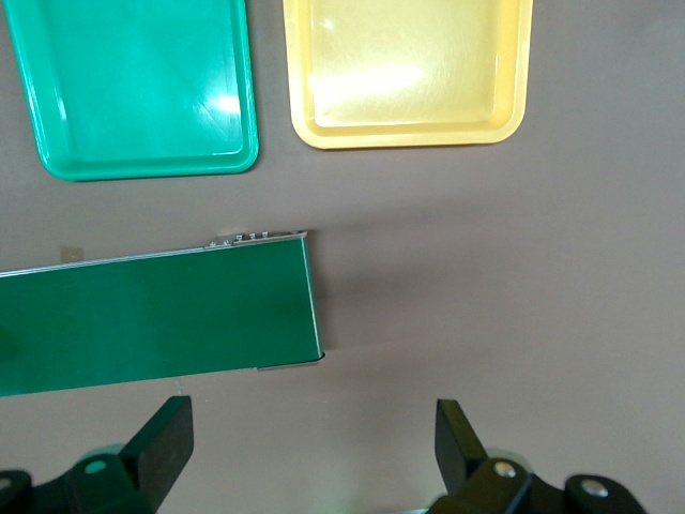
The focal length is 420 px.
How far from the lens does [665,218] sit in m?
0.532

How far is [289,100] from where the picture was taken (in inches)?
19.18

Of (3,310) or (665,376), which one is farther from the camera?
(665,376)

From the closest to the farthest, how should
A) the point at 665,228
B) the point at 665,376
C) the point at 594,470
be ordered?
the point at 665,228
the point at 665,376
the point at 594,470

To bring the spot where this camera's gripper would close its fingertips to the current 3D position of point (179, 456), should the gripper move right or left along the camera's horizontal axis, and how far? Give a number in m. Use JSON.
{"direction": "left", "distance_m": 0.045}

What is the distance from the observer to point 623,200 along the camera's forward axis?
525 millimetres

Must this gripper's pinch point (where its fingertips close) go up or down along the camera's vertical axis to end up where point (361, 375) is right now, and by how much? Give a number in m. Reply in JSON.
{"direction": "down", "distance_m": 0.104}

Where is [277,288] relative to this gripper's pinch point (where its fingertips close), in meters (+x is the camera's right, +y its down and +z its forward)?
(-0.066, -0.026, 0.309)

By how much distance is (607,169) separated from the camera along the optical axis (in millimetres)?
514

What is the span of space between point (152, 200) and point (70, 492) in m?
0.469

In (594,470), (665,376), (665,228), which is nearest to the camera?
(665,228)

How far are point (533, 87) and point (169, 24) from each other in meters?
0.426

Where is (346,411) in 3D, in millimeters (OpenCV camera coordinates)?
(1, 221, 597)

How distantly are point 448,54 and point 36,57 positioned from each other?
46.3 centimetres

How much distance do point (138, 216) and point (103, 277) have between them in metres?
0.093

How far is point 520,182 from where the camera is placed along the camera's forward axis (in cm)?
51.7

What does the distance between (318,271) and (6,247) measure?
399mm

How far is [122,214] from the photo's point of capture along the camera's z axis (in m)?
0.517

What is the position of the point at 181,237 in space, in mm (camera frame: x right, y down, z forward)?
(-208, -27, 526)

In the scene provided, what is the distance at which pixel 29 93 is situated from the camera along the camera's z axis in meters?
0.456

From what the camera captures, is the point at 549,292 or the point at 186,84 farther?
the point at 549,292

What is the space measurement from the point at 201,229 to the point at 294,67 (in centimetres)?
22.5

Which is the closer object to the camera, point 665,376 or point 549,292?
point 549,292

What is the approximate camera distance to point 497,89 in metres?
0.487

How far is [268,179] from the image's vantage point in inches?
20.06

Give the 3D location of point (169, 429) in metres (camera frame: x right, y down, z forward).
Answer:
(-0.056, 0.054, 0.130)

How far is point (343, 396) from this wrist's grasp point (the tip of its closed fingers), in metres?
0.448
